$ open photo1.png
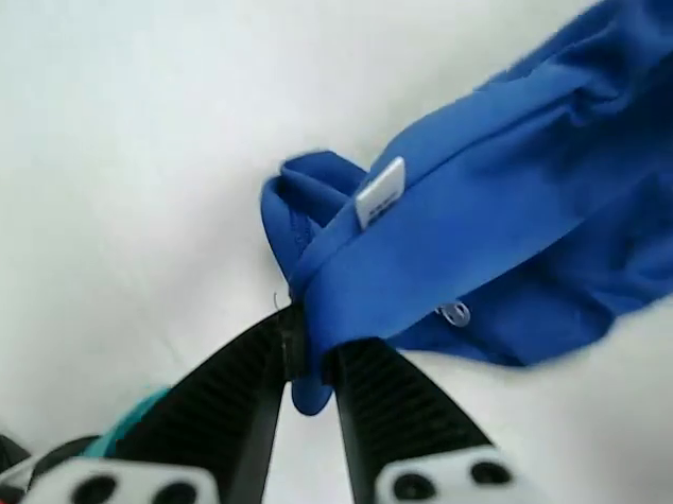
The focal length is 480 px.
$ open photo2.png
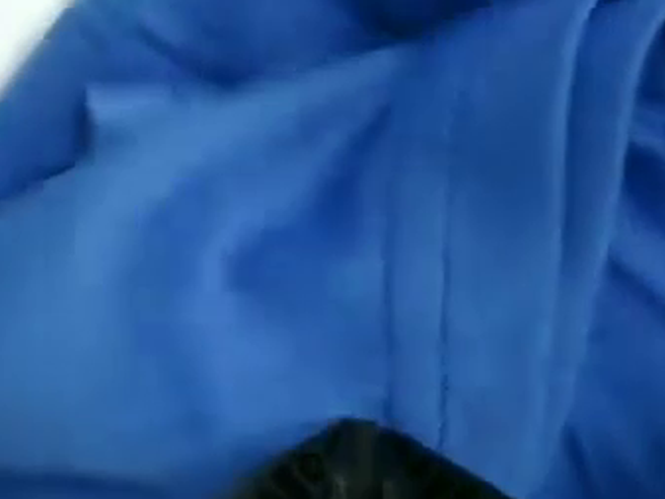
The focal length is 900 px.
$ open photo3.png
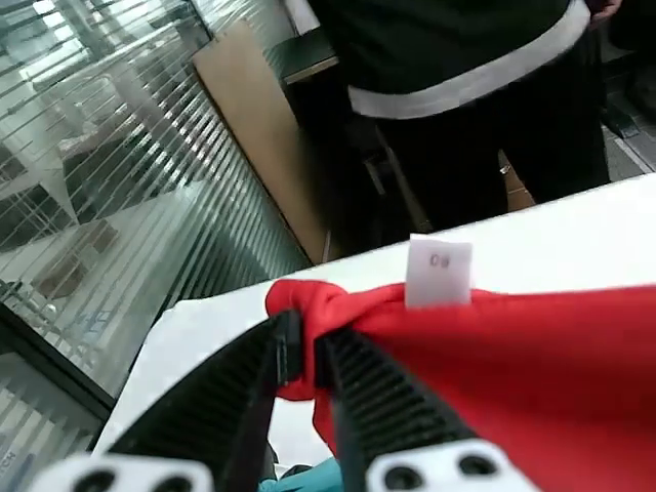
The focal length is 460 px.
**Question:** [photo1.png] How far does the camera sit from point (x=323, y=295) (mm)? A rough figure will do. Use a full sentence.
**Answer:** The depth of point (x=323, y=295) is 126 mm.

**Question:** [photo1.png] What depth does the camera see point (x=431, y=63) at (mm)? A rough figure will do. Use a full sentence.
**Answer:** Point (x=431, y=63) is at a depth of 233 mm.

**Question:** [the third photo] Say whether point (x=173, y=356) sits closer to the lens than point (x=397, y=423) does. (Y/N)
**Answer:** N

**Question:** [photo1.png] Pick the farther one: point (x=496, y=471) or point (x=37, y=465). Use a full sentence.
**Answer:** Comparing point (x=37, y=465) and point (x=496, y=471), the more distant object is point (x=37, y=465).

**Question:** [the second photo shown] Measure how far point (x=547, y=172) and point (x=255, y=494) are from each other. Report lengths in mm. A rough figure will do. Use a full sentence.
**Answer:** The Euclidean distance from point (x=547, y=172) to point (x=255, y=494) measures 54 mm.

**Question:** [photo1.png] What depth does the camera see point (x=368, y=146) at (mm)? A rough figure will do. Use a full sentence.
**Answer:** The picture puts point (x=368, y=146) at a depth of 240 mm.

